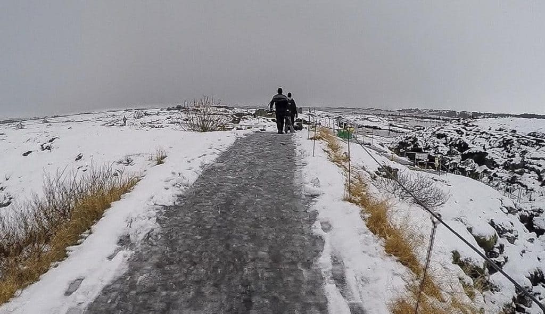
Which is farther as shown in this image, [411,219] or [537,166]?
[537,166]

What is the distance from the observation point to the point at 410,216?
6.90m

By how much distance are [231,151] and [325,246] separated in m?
6.15

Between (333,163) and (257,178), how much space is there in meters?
2.58

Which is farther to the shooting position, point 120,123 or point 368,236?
point 120,123

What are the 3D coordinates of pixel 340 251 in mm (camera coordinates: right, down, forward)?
(941, 1300, 4109)

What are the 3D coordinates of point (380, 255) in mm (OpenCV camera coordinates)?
(1461, 1332, 4027)

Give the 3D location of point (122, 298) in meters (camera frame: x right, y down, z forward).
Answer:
(-1.61, 1.51, 3.19)

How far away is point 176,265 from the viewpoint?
149 inches

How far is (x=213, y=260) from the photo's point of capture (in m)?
3.92

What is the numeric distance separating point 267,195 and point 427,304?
11.7 feet

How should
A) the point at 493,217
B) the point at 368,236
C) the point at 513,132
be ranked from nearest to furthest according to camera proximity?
the point at 368,236, the point at 493,217, the point at 513,132

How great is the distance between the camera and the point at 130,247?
13.6 ft

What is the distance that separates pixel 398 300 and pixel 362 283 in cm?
42

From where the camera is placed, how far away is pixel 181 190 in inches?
250

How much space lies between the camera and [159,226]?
4.77m

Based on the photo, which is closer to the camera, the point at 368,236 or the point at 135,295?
the point at 135,295

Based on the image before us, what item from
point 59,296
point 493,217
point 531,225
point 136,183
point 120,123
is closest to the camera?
point 59,296

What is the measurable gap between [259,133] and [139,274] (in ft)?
36.4

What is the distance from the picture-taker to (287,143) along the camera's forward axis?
1140 centimetres

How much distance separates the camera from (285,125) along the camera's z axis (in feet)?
48.5

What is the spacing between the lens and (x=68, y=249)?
4020mm

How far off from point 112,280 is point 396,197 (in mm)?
7642
